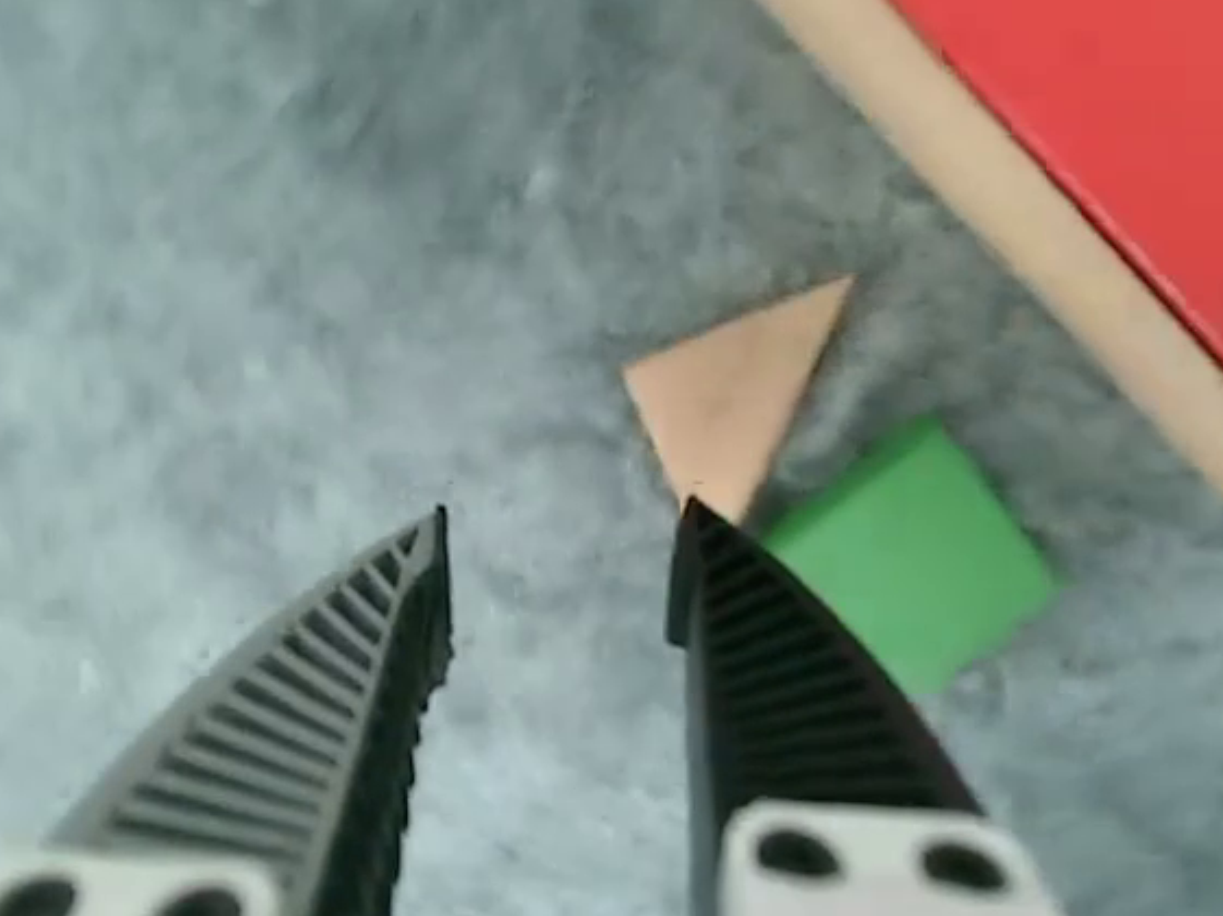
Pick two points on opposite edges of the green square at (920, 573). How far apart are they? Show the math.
True size ≈ 3.7 cm
Edges: (845, 474), (982, 655)
Size in the image = √((982 − 845)² + (655 − 474)²) = 227 px
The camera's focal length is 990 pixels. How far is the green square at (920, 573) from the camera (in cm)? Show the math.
Distance = focal length × true size / size in the image = 990 × 3.7 / 227 = 16.1 cm
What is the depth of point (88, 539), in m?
0.178
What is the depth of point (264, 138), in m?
0.152
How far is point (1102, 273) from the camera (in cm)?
13.8
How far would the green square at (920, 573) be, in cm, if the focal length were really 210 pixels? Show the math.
Distance = focal length × true size / size in the image = 210 × 3.7 / 227 = 3.4 cm
